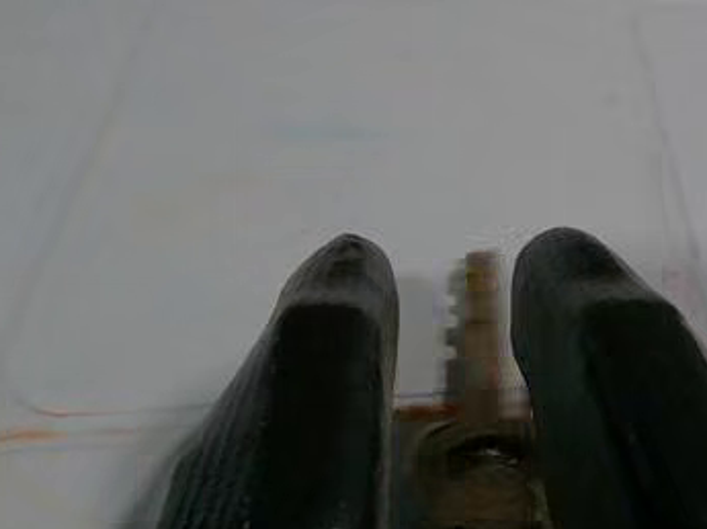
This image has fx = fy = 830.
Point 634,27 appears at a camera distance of 7.2 inches.
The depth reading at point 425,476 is 4.3 inches.
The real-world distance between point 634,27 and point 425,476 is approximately 4.8 inches.
